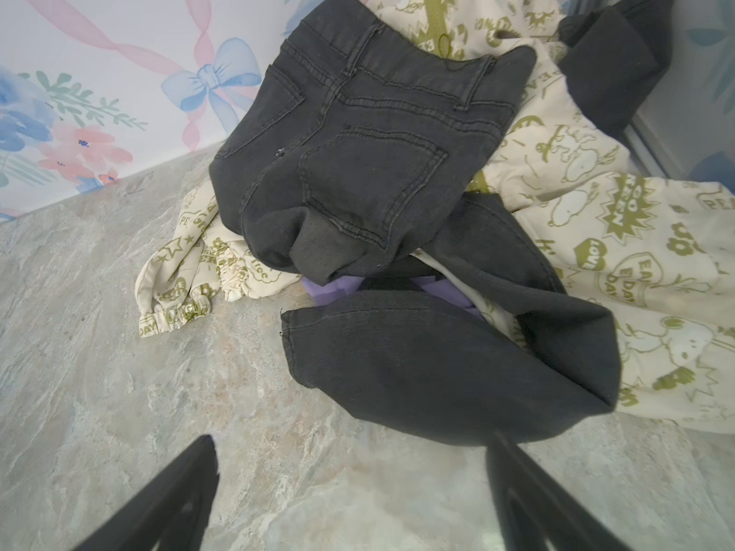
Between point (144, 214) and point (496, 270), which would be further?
point (144, 214)

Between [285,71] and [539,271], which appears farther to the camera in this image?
[285,71]

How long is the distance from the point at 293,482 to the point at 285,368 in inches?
3.87

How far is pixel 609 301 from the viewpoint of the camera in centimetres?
23.9

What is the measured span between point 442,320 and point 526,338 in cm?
8.0

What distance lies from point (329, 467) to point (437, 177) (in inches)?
10.13

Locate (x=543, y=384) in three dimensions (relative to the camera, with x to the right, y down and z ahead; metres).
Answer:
(0.110, 0.064, 0.200)

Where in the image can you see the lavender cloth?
(338,288)

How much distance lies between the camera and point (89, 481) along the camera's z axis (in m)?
0.325

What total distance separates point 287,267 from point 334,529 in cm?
22.0

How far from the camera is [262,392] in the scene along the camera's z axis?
321 millimetres

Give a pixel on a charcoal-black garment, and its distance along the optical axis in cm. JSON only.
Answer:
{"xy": [349, 157], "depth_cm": 27.5}

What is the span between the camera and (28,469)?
347mm

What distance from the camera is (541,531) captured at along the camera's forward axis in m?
0.071

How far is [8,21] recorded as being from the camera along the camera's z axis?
331mm

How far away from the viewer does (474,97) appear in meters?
0.273

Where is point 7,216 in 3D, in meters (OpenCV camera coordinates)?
(-0.685, -0.106, 0.554)

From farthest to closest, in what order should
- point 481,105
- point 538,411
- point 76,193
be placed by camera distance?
point 76,193, point 481,105, point 538,411

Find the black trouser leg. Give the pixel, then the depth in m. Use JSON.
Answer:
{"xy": [450, 363], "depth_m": 0.225}

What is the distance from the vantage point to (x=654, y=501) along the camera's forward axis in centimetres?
23.0
